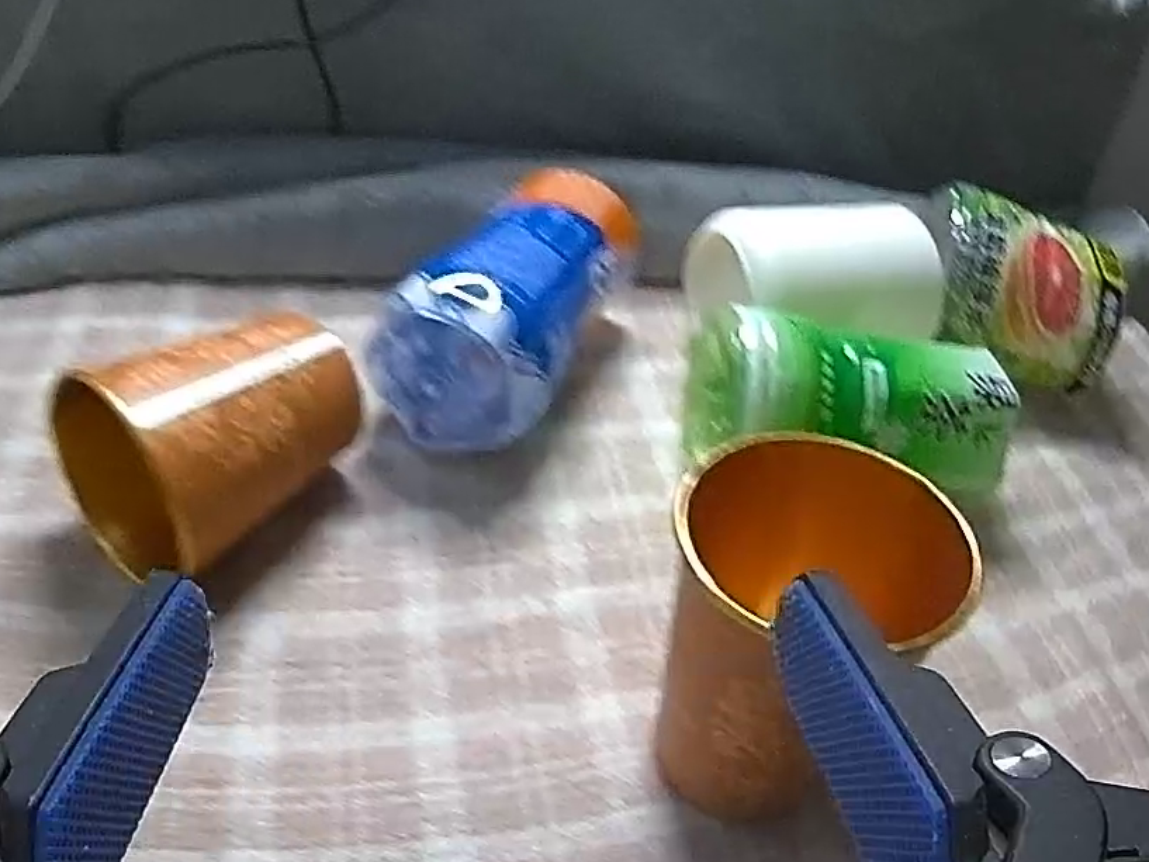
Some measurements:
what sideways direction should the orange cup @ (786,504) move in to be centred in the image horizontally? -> left
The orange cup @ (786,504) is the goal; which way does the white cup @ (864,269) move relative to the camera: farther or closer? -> closer
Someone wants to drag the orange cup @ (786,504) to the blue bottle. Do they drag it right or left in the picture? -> left
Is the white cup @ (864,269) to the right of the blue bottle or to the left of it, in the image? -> right
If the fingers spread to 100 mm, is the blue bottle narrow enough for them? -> yes
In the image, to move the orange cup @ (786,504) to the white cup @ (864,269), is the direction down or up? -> up
